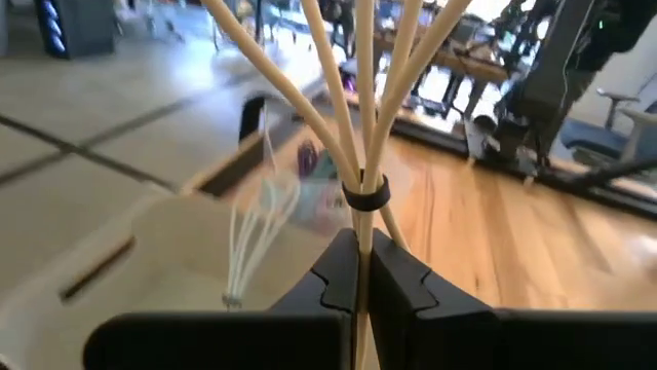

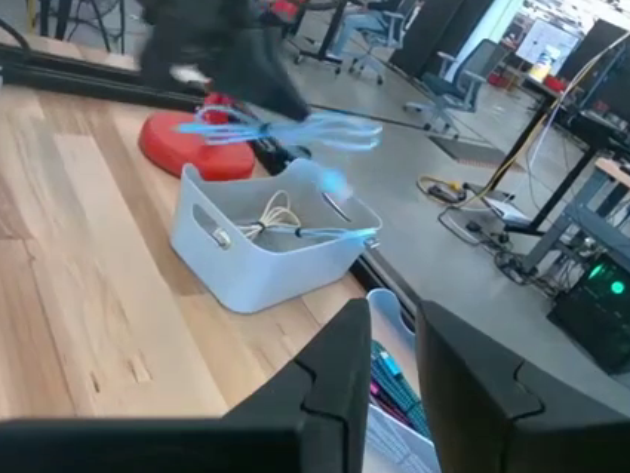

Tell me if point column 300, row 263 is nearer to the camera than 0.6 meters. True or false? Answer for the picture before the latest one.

True.

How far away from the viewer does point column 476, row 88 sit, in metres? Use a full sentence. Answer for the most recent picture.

The camera's distance to point column 476, row 88 comes out to 5.41 meters.

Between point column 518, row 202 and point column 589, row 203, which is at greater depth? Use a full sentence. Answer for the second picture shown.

Of point column 518, row 202 and point column 589, row 203, the camera is farther from point column 518, row 202.

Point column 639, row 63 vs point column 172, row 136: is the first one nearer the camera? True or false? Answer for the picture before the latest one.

False.

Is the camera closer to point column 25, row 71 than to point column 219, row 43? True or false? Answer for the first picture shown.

True.

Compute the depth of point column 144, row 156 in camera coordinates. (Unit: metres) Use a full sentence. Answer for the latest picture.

Seen from the camera, point column 144, row 156 lies at a depth of 0.61 meters.

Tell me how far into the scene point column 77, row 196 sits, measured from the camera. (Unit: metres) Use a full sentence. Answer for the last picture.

The z-distance from the camera to point column 77, row 196 is 0.49 meters.

